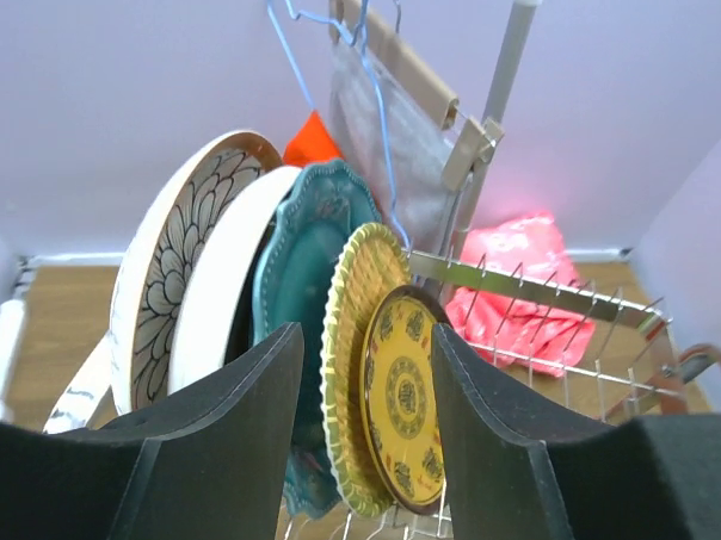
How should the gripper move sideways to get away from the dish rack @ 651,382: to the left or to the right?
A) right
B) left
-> B)
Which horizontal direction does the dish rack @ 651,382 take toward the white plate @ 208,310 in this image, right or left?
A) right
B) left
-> B)
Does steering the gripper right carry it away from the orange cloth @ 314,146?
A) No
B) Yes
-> B)
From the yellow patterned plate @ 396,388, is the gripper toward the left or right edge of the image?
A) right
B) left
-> B)
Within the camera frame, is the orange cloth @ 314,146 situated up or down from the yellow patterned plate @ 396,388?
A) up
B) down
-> A)
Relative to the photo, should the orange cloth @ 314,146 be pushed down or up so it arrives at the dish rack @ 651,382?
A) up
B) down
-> B)
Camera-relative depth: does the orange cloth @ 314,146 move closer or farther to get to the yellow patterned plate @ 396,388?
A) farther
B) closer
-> B)
